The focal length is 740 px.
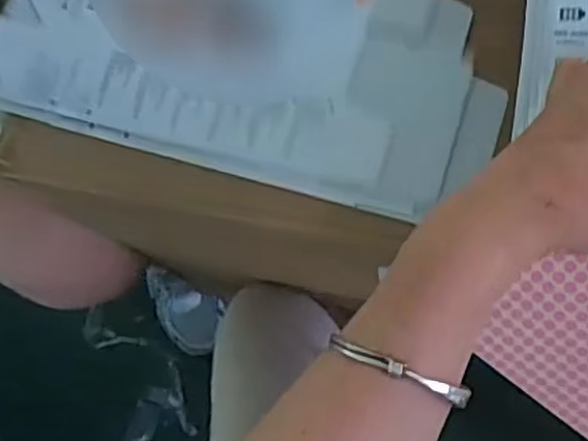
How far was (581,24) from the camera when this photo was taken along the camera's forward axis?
13.61 inches

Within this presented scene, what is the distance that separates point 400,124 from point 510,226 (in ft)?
0.57

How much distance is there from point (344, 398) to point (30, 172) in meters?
0.29

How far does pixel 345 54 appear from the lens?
0.44m

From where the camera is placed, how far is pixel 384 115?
42.4 centimetres

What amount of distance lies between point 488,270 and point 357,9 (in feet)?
0.78

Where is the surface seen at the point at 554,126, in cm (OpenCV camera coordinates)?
(10.0, -3.6, 27.0)

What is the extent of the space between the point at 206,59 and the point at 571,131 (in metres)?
0.25

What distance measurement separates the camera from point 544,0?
36.1 cm

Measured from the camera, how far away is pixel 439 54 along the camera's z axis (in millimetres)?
432

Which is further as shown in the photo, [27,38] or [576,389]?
[27,38]

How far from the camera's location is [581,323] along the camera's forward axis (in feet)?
1.06

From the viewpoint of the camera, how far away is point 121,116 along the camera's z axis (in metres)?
0.46

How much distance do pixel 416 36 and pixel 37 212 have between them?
15.14 inches

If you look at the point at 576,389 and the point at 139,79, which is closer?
the point at 576,389

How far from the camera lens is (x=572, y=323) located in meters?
0.33

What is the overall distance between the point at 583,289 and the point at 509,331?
0.04 meters

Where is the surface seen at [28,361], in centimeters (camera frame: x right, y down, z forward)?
(-43.9, 24.1, 133.8)

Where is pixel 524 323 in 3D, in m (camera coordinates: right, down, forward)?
(0.109, 0.049, 0.335)

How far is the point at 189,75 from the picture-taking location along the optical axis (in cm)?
45.2
